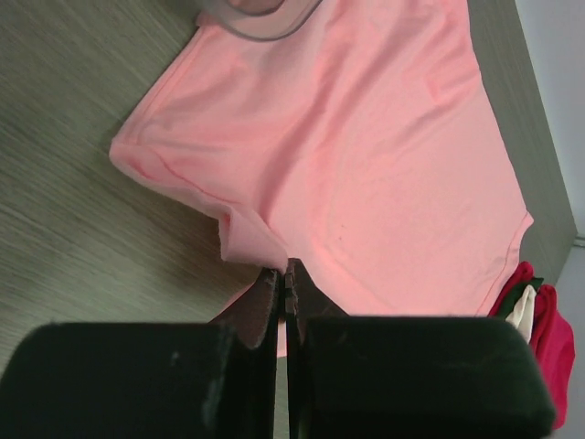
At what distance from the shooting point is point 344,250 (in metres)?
0.375

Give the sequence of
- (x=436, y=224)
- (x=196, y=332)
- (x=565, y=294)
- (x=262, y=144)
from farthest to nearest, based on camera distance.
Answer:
(x=565, y=294) → (x=436, y=224) → (x=262, y=144) → (x=196, y=332)

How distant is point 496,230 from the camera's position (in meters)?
0.583

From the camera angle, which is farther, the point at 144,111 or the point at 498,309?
the point at 498,309

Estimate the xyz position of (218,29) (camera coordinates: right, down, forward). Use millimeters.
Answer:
(-53, -136, 253)

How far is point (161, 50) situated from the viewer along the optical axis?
0.787 ft

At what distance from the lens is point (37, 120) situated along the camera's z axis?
20.6 cm

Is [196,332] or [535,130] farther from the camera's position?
[535,130]

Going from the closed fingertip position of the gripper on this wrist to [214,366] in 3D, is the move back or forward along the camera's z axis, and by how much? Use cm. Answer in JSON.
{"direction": "back", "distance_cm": 11.5}

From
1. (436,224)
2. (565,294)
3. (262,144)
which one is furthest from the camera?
(565,294)

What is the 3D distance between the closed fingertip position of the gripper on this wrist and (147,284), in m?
0.152

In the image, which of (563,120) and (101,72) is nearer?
(101,72)

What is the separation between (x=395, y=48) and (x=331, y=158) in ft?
0.481

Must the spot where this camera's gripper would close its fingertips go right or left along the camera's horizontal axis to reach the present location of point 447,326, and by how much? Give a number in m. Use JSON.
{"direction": "right", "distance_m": 0.018}

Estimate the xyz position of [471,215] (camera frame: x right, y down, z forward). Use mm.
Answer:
(261, -9, 524)

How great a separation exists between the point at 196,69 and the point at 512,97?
0.509 metres

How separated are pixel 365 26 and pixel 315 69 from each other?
3.19 inches

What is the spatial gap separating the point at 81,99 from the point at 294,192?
168 mm

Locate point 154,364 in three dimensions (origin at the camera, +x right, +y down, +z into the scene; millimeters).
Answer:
(-12, 13, 31)

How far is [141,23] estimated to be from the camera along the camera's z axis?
230 millimetres

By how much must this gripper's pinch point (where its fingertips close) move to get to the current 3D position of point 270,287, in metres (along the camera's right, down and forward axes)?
(-0.004, 0.001, -0.042)

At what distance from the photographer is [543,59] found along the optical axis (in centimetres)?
56.7

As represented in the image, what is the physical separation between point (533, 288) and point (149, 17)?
641 millimetres

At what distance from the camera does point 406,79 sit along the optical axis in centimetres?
39.2

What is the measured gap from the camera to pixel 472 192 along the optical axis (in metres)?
0.515

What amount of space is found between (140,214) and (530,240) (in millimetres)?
709

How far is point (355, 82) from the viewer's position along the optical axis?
0.348 meters
